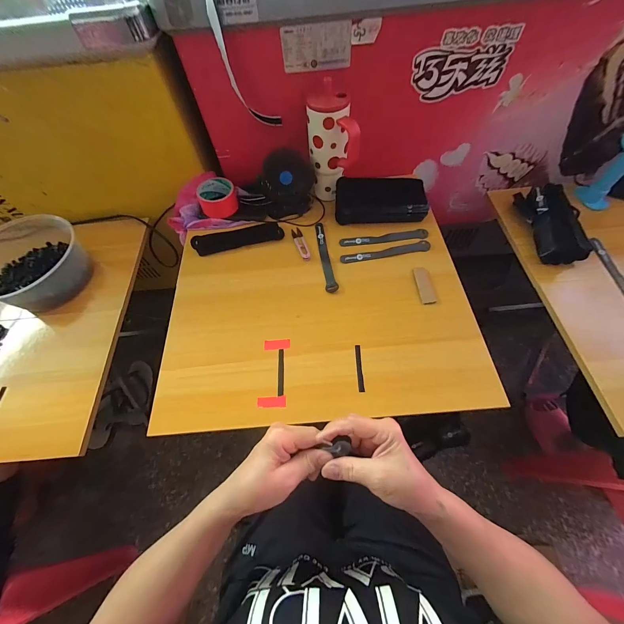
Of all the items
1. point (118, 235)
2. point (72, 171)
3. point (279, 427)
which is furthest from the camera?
point (118, 235)

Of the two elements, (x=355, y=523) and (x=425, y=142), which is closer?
(x=355, y=523)

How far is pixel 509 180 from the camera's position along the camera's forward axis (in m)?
0.760

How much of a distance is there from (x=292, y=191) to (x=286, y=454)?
57.9 centimetres

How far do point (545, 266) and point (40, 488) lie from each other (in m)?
1.580

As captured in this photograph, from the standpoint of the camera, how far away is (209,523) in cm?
27.9

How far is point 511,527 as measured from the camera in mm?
816

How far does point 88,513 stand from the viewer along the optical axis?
914 millimetres

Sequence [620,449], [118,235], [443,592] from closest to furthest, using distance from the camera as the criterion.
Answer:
[443,592] → [620,449] → [118,235]

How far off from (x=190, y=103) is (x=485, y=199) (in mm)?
773

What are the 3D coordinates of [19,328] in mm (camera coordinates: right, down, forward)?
(-703, 40, 659)

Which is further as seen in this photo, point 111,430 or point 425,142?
point 111,430

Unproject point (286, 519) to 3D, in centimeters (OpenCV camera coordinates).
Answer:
(-4.2, 34.7, 46.0)

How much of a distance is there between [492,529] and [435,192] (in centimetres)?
78.2

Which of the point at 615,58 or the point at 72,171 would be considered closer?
the point at 615,58

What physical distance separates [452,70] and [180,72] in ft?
1.753

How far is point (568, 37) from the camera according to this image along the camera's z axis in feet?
1.624

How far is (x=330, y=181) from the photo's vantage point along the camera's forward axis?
0.662m

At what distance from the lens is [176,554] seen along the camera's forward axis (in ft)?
0.922

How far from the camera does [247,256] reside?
0.628 meters

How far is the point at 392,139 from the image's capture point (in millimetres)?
645

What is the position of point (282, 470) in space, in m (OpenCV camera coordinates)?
(-0.030, 0.160, 0.278)

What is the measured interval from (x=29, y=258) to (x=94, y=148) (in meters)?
0.315
